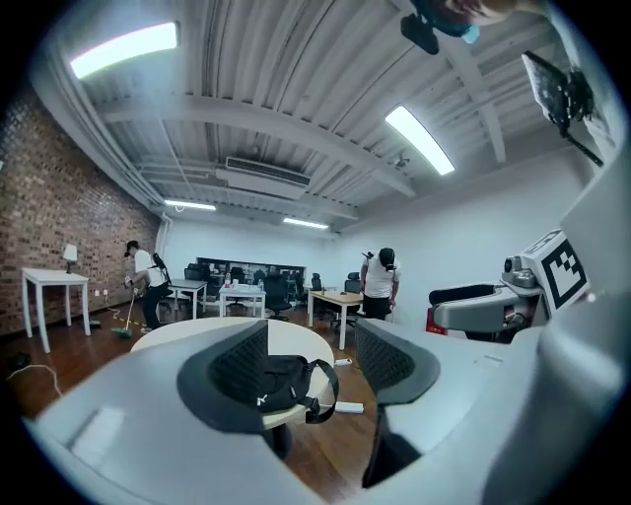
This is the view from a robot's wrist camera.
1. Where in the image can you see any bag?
(281, 380)
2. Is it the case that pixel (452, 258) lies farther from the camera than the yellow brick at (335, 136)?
I can't answer that: there isn't a yellow brick in the photo.
